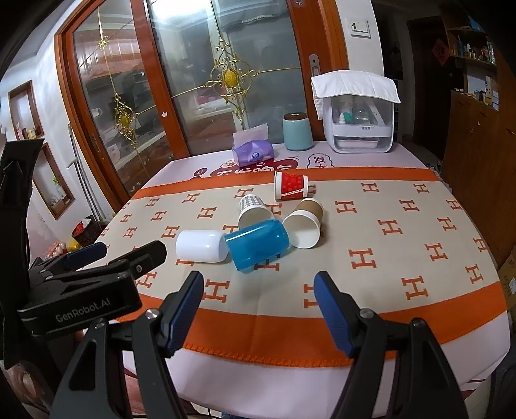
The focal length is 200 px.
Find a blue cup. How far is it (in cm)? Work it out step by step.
Location: (258, 242)
Edge pixels: (231, 253), (286, 231)
Size in the image = sqrt((286 - 231)^2 + (253 - 231)^2) = 59 px
Physical size: about 10.1 cm
Distance = focal length * physical size / size in the image = 200 * 10.1 / 59 = 34.2 cm
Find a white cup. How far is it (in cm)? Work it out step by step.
Location: (194, 245)
Edge pixels: (201, 262), (202, 230)
Size in the image = sqrt((202 - 201)^2 + (262 - 230)^2) = 32 px
Physical size: about 6.0 cm
Distance = focal length * physical size / size in the image = 200 * 6.0 / 32 = 37.5 cm
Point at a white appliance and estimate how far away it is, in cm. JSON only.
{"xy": [353, 102], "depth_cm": 52.2}
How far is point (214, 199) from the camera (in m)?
0.548
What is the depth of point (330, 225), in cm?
39.3
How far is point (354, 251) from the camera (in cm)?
33.0
